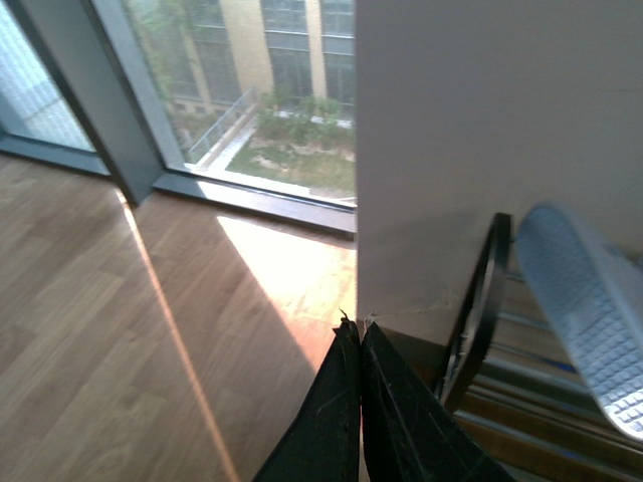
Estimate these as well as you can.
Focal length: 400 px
Input: Okay, the spot at x=35, y=226 versus the spot at x=316, y=332: which one's closer to the camera? Answer in a sentence.
Output: That's the spot at x=316, y=332.
Input: How far back from the lens is the spot at x=256, y=229? Answer in a sentence.
Output: I'd estimate 126.0 centimetres.
Input: Which is closest to the camera between the spot at x=155, y=115 and the spot at x=468, y=81? Answer in a sentence.
Output: I'd say the spot at x=468, y=81.
Input: Find the depth of the spot at x=460, y=116. Answer in a sentence.
Output: It's about 41.2 centimetres away.
Input: Depth reading at the spot at x=419, y=45? Tell me briefly.
Output: About 38.0 centimetres from the camera.
Input: How far are the spot at x=155, y=115 and the spot at x=256, y=229 from each other? Tell me briefly.
Output: approx 51.1 centimetres
